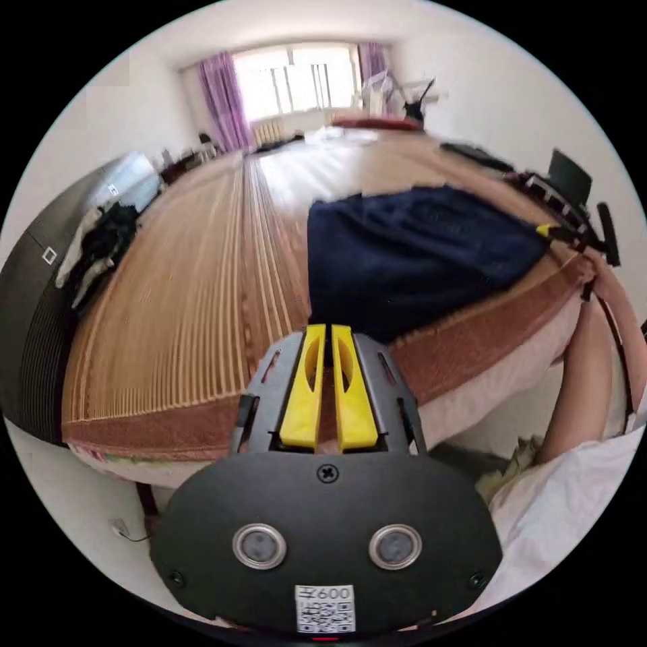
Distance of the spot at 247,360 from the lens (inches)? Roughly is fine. Its depth is about 9 inches.
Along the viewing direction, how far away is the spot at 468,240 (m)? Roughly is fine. Maybe 0.28 metres.
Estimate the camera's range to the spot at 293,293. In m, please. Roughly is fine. The depth is 0.28 metres.
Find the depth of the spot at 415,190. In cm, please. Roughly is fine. It's 37 centimetres away.
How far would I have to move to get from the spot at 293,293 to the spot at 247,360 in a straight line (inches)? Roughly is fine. Around 5 inches.
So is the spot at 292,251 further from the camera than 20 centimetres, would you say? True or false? true
